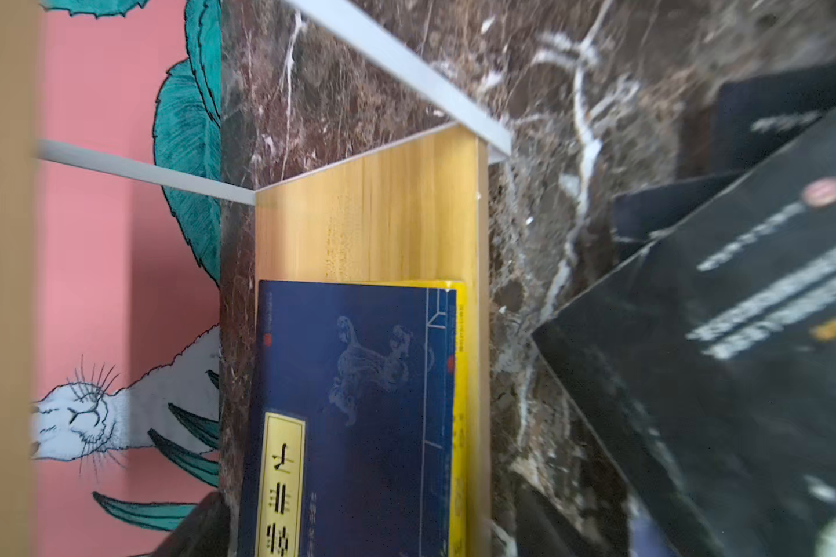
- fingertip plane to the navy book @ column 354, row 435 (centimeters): 8.6
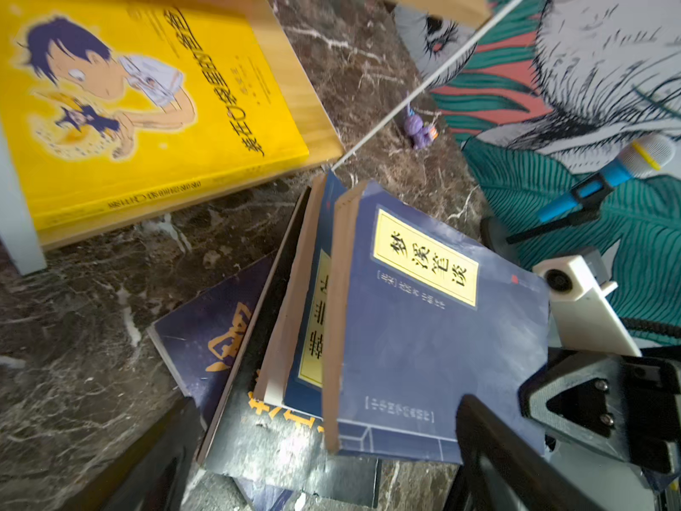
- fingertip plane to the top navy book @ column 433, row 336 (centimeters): 6.5
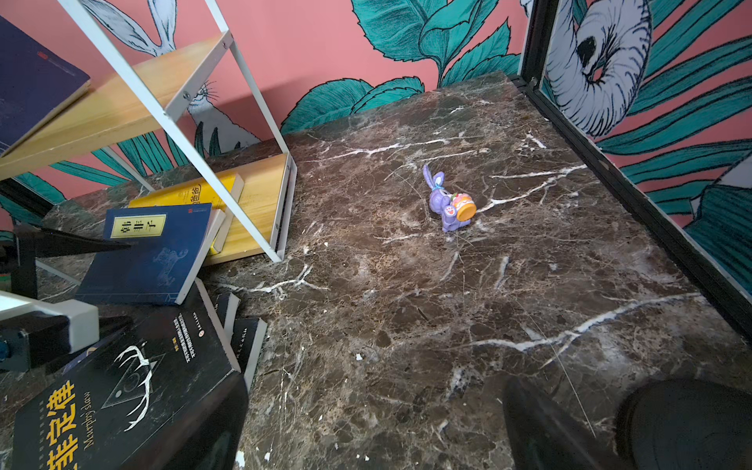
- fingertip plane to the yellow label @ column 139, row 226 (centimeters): 27.0
